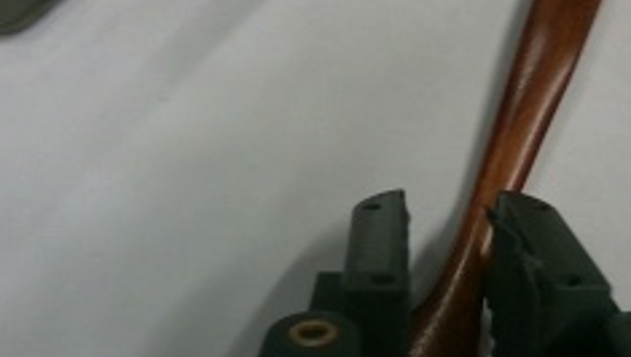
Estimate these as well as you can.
Prompt: Is pixel (535, 347) further away from the camera than pixel (205, 285)? Return JSON.
Response: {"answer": false}

Prompt: What's the camera depth reading for the wooden spoon near (522, 114)? In cm, please. Return JSON.
Response: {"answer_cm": 12.1}

Prompt: What is the direct line distance between pixel (299, 63) and the wooden spoon near (522, 114)? In cm, please. Return JSON.
Response: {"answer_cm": 5.0}

Prompt: how far between pixel (320, 124) and pixel (559, 148)
In cm, please. Return JSON.
Response: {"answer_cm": 5.1}

Prompt: is pixel (299, 63) further away than 7 centimeters from cam
Return JSON.
Response: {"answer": true}

Prompt: Give me the depth of pixel (89, 146). In cm, please. Return JSON.
Response: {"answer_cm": 12.9}

Prompt: the depth at pixel (610, 197)? In cm, please. Return JSON.
Response: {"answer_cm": 11.6}

Prompt: How far back from the lens is pixel (559, 148)? In cm, please. Return JSON.
Response: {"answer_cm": 12.0}

